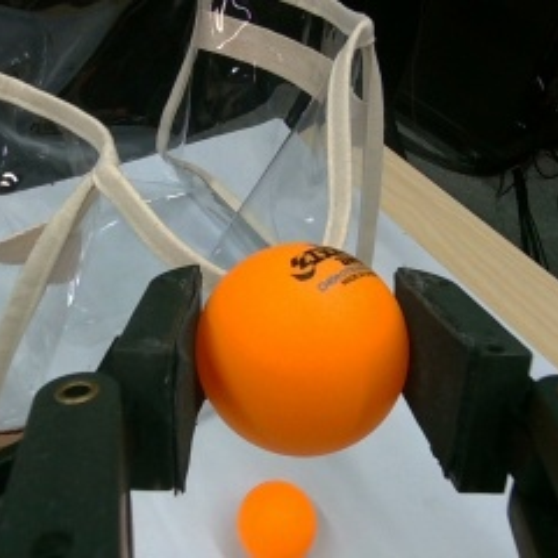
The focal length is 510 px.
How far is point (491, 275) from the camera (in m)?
0.43
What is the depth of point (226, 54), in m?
0.36
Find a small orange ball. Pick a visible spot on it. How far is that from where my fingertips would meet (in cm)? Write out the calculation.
Where the fingertips would meet: at (294, 307), depth ≈ 11.2 cm
Small orange ball: at (275, 519), depth ≈ 24.1 cm
Ahead = object depth − fingertip depth = 24.1 − 11.2 = 12.9 cm
Right of the fingertips ≈ 0.1 cm
Down from the fingertips ≈ 10.9 cm
Total distance = √(ahead² + right² + down²) = √(12.9² + 0.1² + 10.9²) = 16.9 cm
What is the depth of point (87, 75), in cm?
33.4
